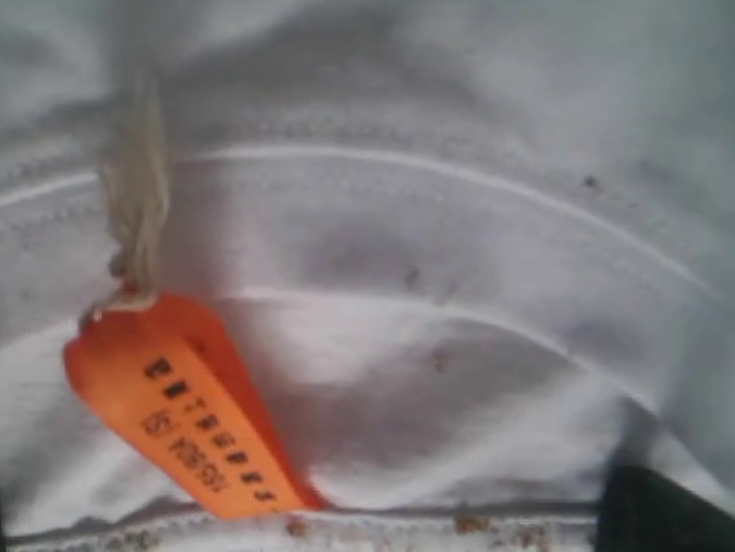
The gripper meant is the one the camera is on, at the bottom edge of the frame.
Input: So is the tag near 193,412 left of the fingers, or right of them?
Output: Left
